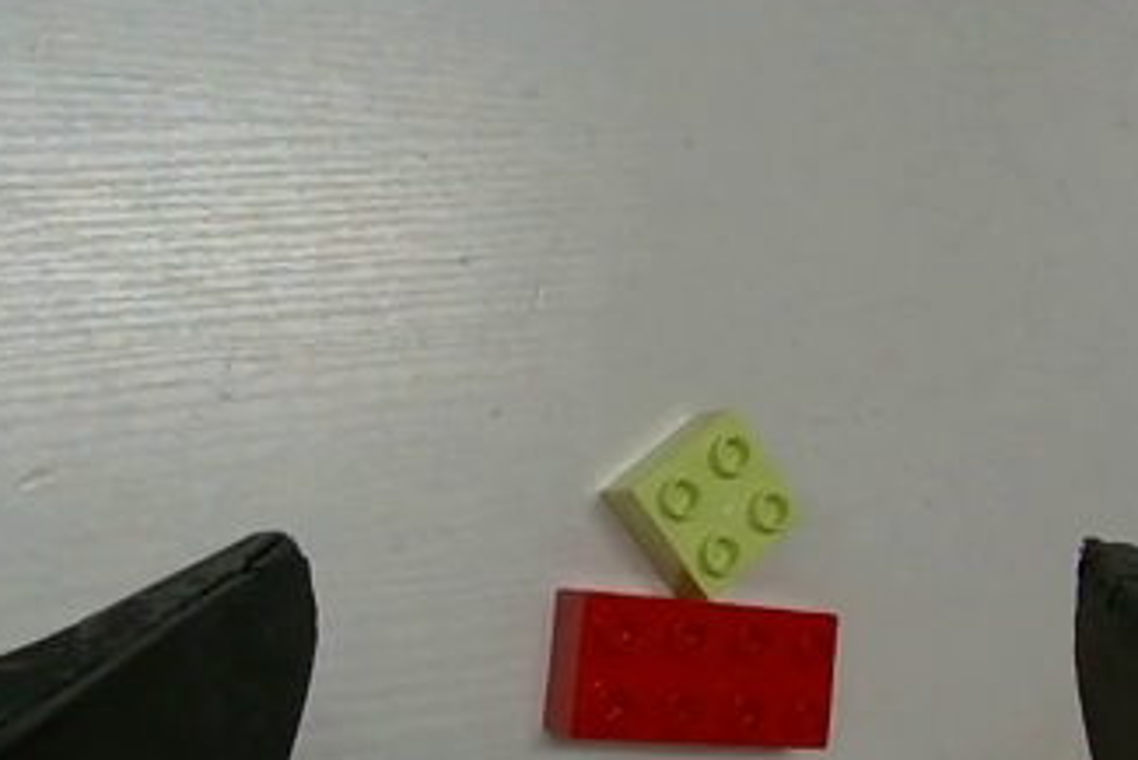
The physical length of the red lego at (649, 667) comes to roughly 6.5 cm.
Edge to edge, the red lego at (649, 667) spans 3.1 cm.
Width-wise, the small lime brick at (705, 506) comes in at 3.4 cm.
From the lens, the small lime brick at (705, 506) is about 31.0 cm away.
